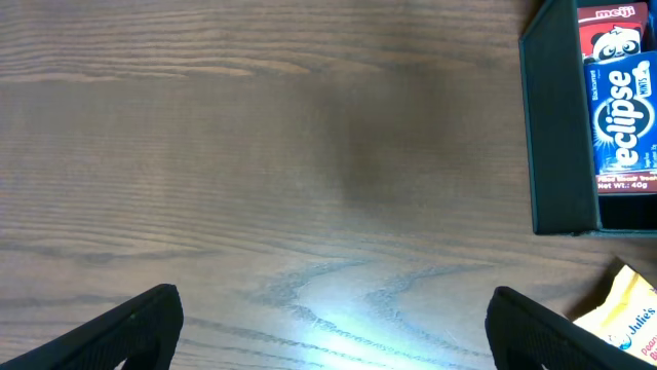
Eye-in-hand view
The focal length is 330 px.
Of the point at (352, 106) and the container seen at (559, 123), the lower depth value goes to the container seen at (559, 123).
The Eclipse packet seen at (626, 123) and the container seen at (559, 123) sit about 0.04 m from each other.
Seen from the camera, the point at (101, 111) lies further off than the Meiji packet seen at (615, 32) by about 0.12 m.
Relative to the camera, the point at (160, 195) sits at a depth of 0.34 m.
Measured from the camera, the point at (415, 195) sits behind the Eclipse packet seen at (626, 123) by 0.09 m.
From where the picture was taken, the point at (526, 97) is about 0.30 m away.
The photo places the point at (204, 310) at a depth of 0.31 m.
